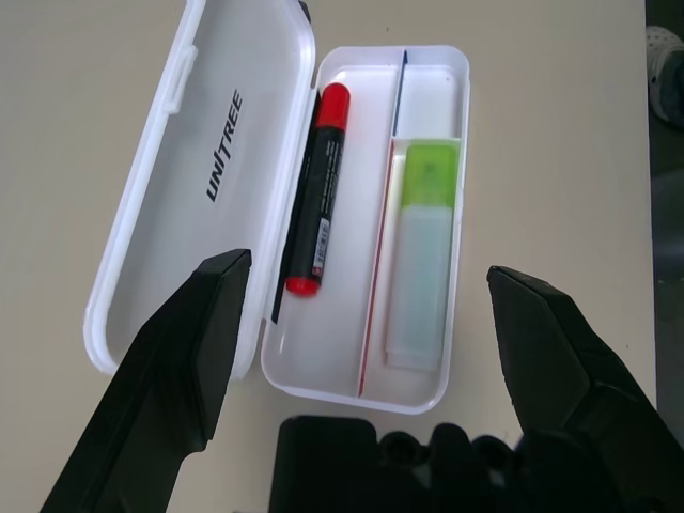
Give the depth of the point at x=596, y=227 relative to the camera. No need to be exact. The point at x=596, y=227 has a depth from the camera of 20 centimeters.
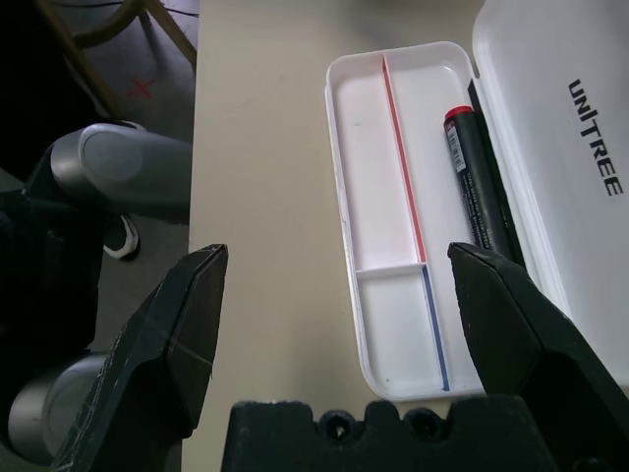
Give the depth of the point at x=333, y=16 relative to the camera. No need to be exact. The point at x=333, y=16 has a depth from the camera of 27 centimeters.
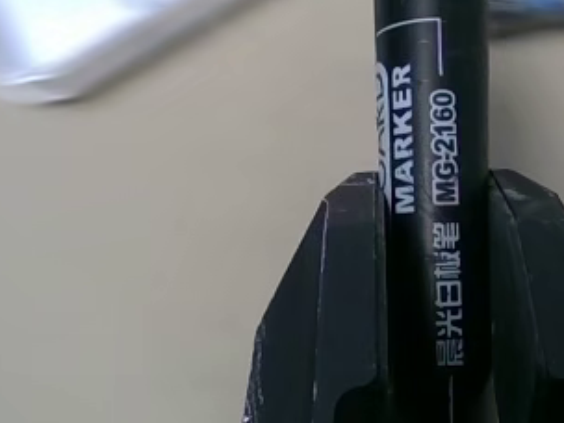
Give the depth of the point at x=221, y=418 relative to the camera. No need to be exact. The point at x=221, y=418 has a depth from the camera of 18 centimeters.
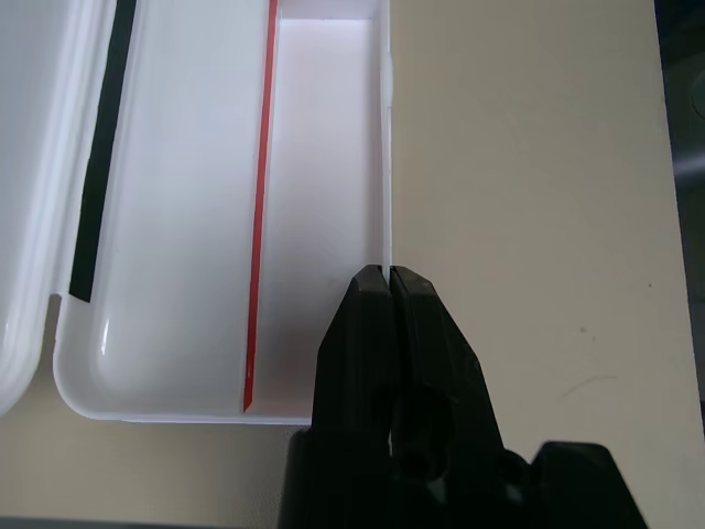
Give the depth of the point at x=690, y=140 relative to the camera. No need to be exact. The point at x=690, y=140 has a depth from the camera of 13 centimeters.
